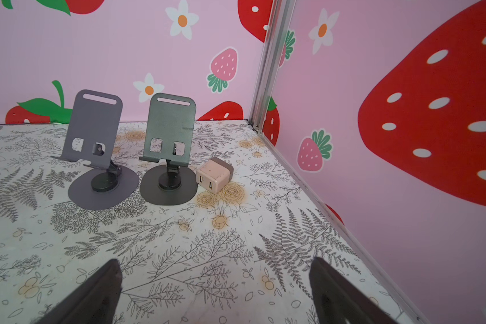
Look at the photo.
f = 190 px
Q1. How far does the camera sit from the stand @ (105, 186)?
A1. That's 26.2 centimeters.

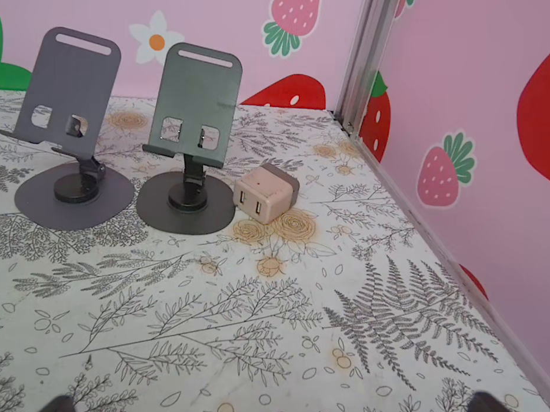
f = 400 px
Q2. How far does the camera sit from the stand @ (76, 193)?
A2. That's 31.4 centimeters.

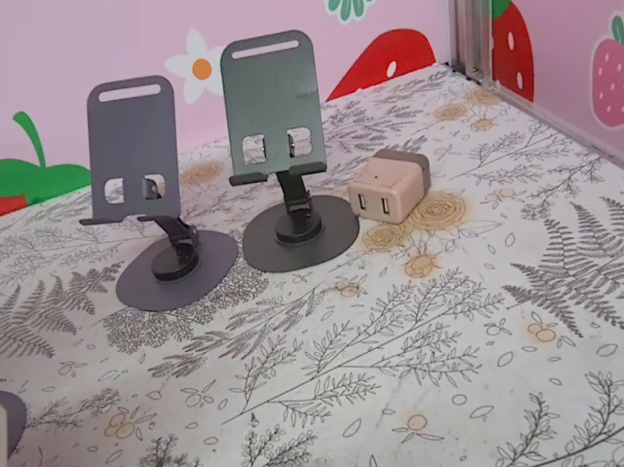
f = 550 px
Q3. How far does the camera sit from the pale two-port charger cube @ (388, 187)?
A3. That's 35.1 centimeters.

